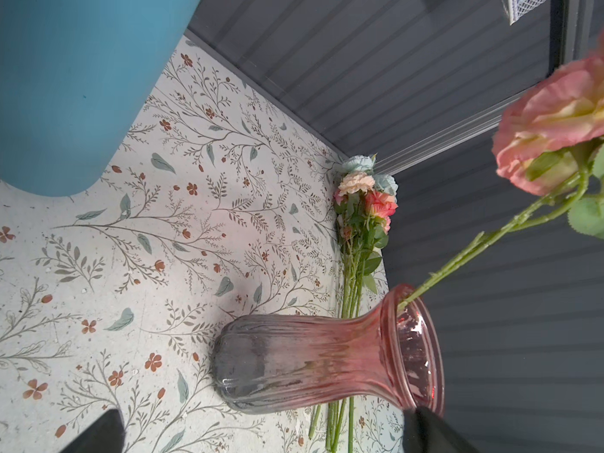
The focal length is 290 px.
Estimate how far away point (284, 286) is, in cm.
46.3
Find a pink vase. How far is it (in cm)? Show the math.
Location: (286, 361)
Edges: (215, 348), (439, 349)
Apparent size = sqrt((439 - 215)^2 + (349 - 348)^2) = 224 px
Physical size: about 22.1 cm
Distance = focal length * physical size / apparent size = 290 * 22.1 / 224 = 28.6 cm
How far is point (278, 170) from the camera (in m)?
0.528
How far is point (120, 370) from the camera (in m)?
0.264
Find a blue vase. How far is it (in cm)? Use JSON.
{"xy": [69, 61], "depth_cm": 14.5}
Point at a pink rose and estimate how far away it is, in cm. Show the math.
Location: (599, 92)
Edges: (552, 75), (597, 136)
Apparent size = sqrt((597 - 552)^2 + (136 - 75)^2) = 76 px
Physical size: about 4.1 cm
Distance = focal length * physical size / apparent size = 290 * 4.1 / 76 = 15.6 cm
